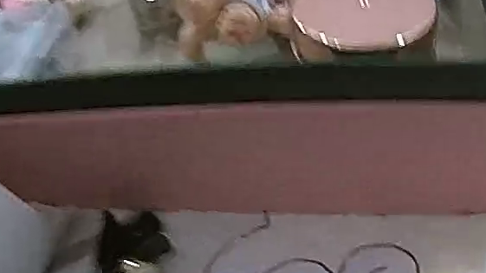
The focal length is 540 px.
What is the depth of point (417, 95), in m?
0.136
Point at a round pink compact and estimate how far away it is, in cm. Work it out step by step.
Location: (345, 10)
Endpoints: (292, 10), (436, 10)
Size in the image = 436 - 292 = 144 px
Actual size ≈ 4.3 cm
Distance = focal length * actual size / size in the image = 540 * 4.3 / 144 = 16.1 cm
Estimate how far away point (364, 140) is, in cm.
14.8
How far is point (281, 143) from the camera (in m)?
0.152
